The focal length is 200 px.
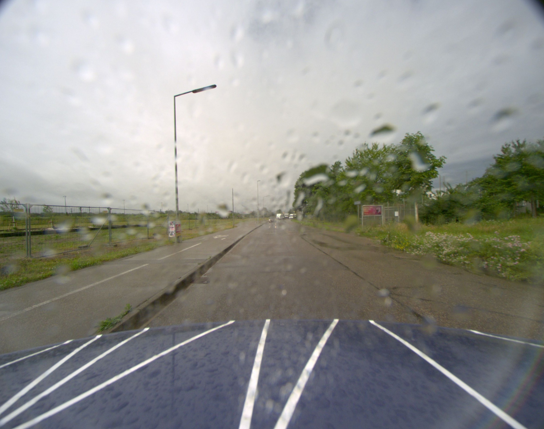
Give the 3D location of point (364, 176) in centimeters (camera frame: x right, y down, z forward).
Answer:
(989, -404, 2203)

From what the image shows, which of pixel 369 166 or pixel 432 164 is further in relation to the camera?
pixel 369 166

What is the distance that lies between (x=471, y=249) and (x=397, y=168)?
9699 mm

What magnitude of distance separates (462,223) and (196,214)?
26759mm

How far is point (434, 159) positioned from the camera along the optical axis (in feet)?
44.5

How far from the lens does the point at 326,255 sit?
26.2ft

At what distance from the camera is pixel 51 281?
4.91 m

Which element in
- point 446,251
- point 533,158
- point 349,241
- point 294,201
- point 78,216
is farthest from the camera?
point 294,201

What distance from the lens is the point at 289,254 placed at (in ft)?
28.1

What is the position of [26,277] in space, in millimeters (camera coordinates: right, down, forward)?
(-6302, 1629, 5033)

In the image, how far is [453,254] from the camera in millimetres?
6111

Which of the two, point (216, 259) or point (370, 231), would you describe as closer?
point (216, 259)

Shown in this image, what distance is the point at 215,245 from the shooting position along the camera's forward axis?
10848 millimetres

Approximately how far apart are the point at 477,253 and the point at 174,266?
8867 mm

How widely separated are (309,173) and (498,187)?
35545 millimetres

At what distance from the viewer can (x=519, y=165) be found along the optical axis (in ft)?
74.1

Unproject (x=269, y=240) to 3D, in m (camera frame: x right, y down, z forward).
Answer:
(-0.20, 1.77, 13.63)

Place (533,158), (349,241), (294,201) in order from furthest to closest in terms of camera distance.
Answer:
(294,201) → (533,158) → (349,241)

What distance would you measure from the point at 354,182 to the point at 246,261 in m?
20.5

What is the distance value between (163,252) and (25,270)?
4.13 meters

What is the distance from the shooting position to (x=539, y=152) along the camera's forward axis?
21.0m

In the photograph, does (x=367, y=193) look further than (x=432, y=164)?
Yes

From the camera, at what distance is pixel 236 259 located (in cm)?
780
